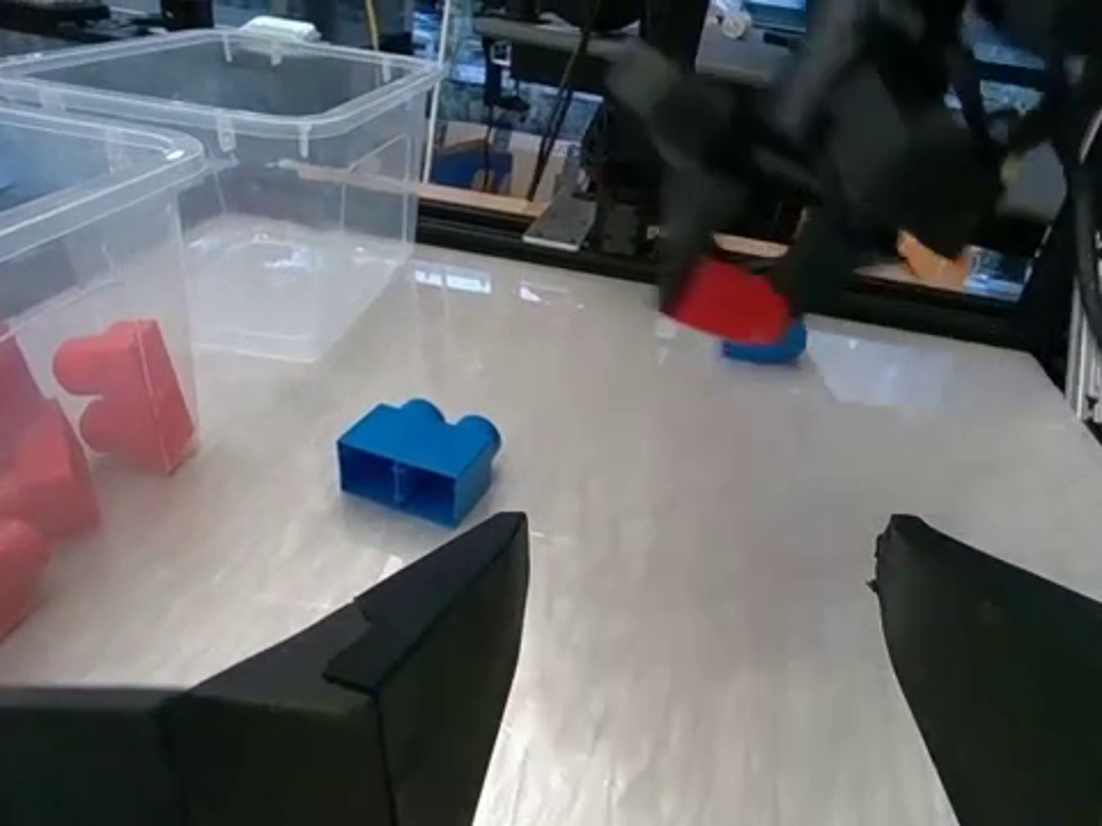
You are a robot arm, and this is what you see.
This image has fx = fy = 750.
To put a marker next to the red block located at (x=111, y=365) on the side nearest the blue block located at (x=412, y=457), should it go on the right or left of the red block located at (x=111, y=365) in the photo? Right
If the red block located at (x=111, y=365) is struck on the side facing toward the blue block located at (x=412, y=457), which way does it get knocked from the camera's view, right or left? Left
